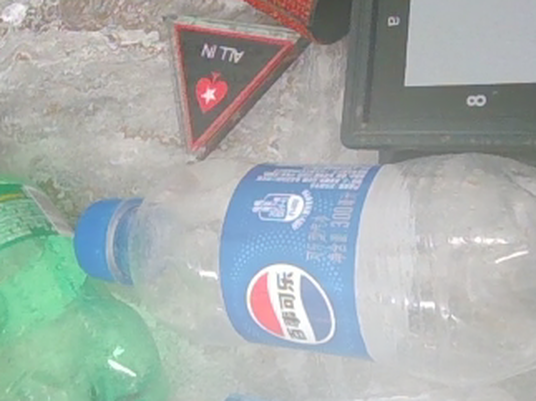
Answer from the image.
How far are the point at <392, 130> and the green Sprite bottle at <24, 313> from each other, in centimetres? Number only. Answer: 13.7
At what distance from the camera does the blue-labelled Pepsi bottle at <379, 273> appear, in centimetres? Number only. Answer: 16.3
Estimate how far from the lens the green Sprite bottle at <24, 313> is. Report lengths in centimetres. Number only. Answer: 22.3
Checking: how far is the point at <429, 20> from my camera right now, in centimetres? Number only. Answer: 18.7
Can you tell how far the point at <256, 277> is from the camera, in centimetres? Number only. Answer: 18.1
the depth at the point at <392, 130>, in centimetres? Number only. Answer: 18.7
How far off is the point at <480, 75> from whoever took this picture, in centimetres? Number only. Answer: 17.8
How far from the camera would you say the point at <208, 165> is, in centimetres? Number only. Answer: 21.0
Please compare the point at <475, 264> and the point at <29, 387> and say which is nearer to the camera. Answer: point at <475, 264>
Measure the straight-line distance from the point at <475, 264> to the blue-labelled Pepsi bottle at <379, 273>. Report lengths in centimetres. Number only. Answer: 2.4
